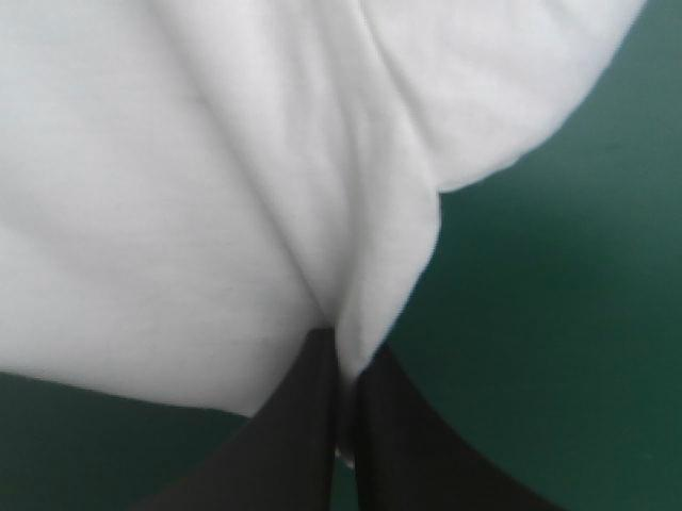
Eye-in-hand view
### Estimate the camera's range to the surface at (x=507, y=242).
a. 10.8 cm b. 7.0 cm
a.

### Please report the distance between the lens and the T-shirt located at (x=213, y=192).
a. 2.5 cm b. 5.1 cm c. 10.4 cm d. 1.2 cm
c.

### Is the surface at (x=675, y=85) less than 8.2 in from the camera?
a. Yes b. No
a.

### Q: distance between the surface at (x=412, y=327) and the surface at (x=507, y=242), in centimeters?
2.8 cm.

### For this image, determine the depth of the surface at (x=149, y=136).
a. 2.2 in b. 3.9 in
b.

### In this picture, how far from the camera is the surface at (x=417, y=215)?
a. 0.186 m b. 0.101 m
b.

